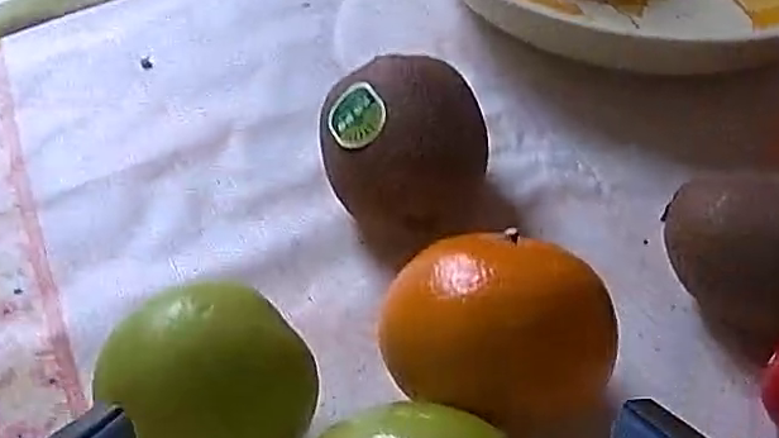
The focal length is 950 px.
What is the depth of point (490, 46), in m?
0.355
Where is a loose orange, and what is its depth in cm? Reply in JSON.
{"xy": [497, 328], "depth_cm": 21.2}
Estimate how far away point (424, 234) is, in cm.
28.9
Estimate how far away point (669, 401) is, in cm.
24.3
